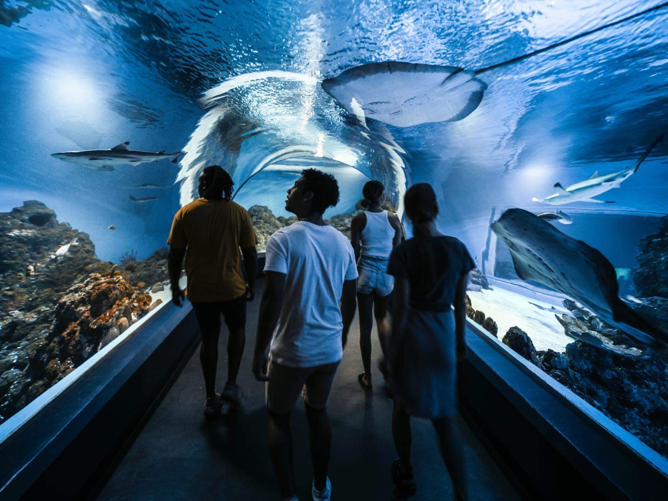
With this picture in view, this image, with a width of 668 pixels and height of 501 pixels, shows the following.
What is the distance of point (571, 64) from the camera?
2.22m

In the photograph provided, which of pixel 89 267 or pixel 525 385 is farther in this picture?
pixel 89 267

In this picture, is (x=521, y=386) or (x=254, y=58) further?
(x=254, y=58)

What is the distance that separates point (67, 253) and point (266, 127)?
4.31 m

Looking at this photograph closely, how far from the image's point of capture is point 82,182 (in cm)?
362

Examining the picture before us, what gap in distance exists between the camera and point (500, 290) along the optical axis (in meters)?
5.20

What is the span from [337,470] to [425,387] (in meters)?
1.08

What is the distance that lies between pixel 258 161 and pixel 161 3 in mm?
5754

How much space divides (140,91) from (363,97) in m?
2.94

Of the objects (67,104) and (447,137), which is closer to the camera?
(67,104)

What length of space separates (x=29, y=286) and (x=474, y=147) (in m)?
6.73

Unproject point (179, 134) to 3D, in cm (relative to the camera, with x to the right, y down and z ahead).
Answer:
(-271, -202, 425)

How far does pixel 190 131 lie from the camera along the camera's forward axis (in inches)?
170

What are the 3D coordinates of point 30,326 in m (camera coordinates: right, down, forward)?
(-4.26, 1.07, 3.31)

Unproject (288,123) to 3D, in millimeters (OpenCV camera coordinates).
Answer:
(-1004, -2670, 5267)

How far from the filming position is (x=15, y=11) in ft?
6.48

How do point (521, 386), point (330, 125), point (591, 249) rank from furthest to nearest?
point (330, 125) > point (591, 249) > point (521, 386)

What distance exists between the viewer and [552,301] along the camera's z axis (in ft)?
12.5

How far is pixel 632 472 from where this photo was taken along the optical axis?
148 cm

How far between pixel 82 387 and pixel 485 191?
5.17m

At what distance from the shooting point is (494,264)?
5.24 metres

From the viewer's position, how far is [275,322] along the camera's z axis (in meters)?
1.31

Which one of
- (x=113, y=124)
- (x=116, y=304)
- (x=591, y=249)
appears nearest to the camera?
(x=591, y=249)
